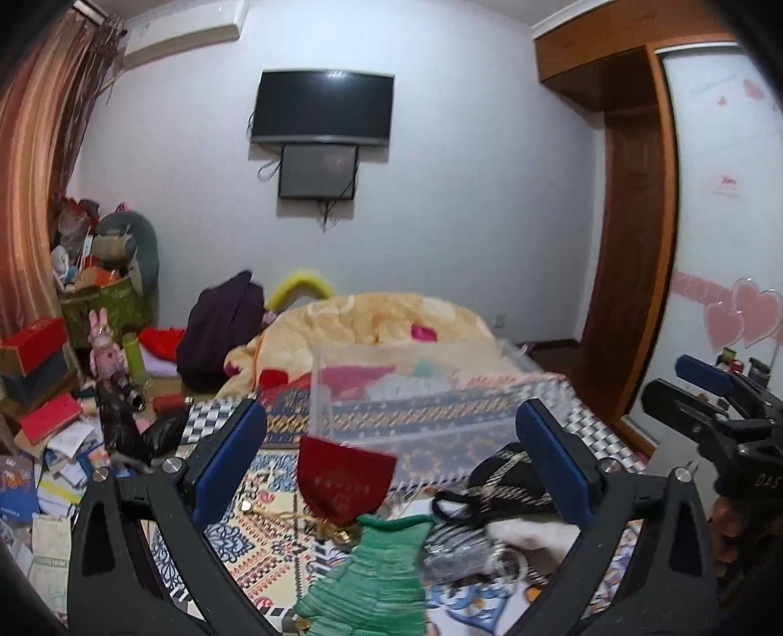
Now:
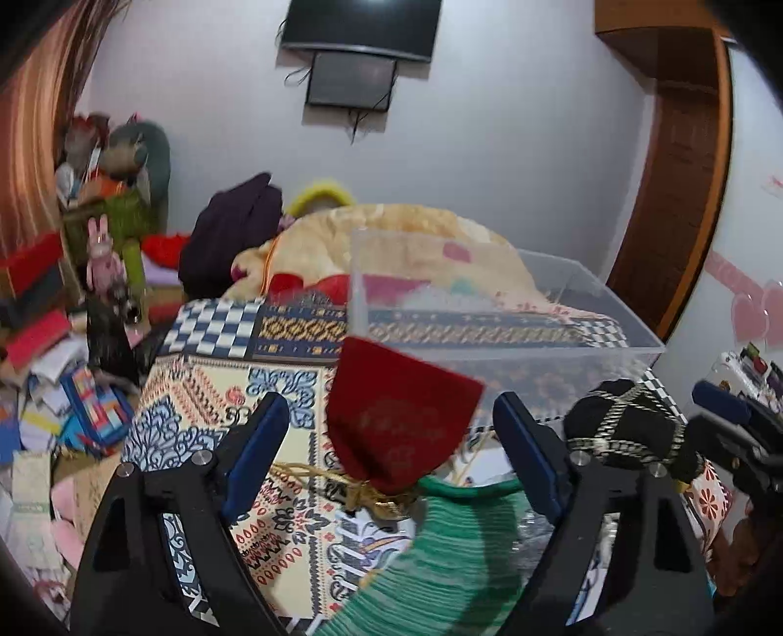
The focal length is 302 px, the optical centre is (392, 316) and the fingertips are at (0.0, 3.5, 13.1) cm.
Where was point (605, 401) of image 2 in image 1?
[500, 460]
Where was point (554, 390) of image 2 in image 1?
[482, 451]
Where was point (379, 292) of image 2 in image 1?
[350, 384]
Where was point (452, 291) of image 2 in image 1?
[411, 375]
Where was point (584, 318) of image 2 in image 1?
[526, 382]
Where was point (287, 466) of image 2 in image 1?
[279, 515]
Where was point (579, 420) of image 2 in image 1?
[477, 475]
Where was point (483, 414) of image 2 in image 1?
[416, 475]
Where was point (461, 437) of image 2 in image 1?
[386, 490]
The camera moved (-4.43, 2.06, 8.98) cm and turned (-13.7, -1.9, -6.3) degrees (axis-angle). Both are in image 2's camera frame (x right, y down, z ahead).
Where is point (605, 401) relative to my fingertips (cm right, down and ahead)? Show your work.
Match in image 1: (500, 460)
Lens distortion: too large to triangulate
Depth by eye ≈ 14.7 cm
Right of the camera ≈ 13.2 cm
Down from the camera ≈ 5.3 cm
From the fingertips = (right, down, depth) − fingertips = (13.2, 5.3, 14.7) − (0.0, 3.5, 13.1) = (13.2, 1.8, 1.6) cm
Between the fingers? no
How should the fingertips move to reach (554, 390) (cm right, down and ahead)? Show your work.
Match in image 1: (482, 451)
Lens distortion: too large to triangulate
Depth by eye ≈ 17.4 cm
Right of the camera ≈ 10.7 cm
Down from the camera ≈ 4.9 cm
From the fingertips = (right, down, depth) − fingertips = (10.7, 4.9, 17.4) − (0.0, 3.5, 13.1) = (10.7, 1.4, 4.3) cm
Between the fingers? no
